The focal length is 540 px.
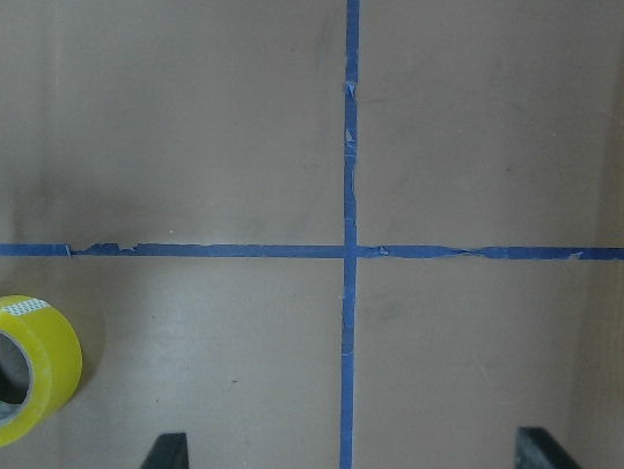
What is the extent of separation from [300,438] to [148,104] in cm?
29.9

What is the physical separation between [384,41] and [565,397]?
1.048 ft

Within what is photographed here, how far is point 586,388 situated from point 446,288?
0.14 metres

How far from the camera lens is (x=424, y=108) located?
42.2 centimetres

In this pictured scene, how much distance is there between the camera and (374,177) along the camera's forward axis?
0.43 metres

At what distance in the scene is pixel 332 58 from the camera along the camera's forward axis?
42.3 centimetres

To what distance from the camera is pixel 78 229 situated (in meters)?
0.44

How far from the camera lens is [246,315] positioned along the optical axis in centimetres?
43.8

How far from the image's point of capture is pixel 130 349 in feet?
1.46

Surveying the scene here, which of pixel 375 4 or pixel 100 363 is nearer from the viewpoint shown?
pixel 375 4

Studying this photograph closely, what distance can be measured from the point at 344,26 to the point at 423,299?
0.737 feet

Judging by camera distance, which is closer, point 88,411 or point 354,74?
point 354,74

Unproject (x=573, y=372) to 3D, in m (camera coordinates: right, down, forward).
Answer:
(0.211, 0.111, 0.428)

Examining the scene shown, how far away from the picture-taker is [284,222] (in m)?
0.43

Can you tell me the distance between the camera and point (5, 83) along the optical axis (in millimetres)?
436

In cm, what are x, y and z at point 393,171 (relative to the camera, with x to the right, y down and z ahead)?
(6.4, -5.0, 42.6)

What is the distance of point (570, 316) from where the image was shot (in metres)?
0.43

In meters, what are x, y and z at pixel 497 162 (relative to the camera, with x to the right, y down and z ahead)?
(0.146, -0.056, 0.421)

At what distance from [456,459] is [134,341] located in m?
0.28

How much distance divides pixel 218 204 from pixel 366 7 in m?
0.19
